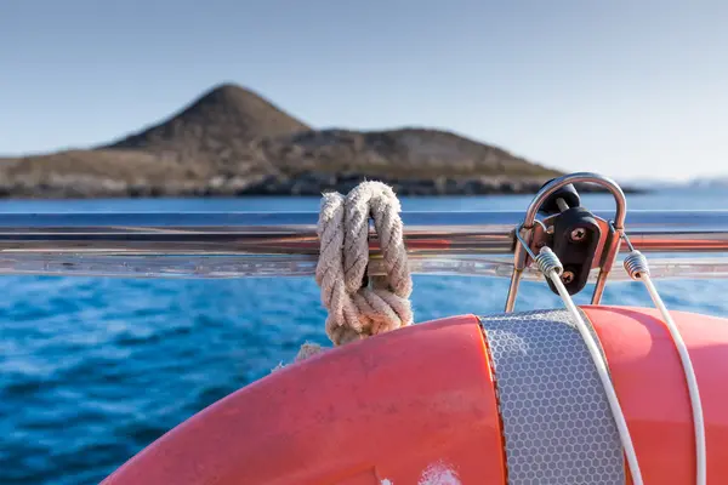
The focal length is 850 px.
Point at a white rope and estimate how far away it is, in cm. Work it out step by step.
Pixel: (353, 262)
Edge pixels: (359, 184), (365, 336)
Span in the image = √((365 - 359)² + (336 - 184)²) = 152 px
Actual span ≈ 6.6 cm
Depth = focal length · actual span / span in the image = 850 · 6.6 / 152 = 36.9 cm
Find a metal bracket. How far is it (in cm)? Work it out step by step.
Pixel: (540, 234)
Edge pixels: (506, 298), (624, 195)
Span in the image = √((624 - 506)² + (298 - 195)²) = 157 px
Actual span ≈ 6.8 cm
Depth = focal length · actual span / span in the image = 850 · 6.8 / 157 = 36.8 cm
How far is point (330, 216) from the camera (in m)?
0.365
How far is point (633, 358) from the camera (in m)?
0.308
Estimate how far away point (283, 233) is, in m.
0.380
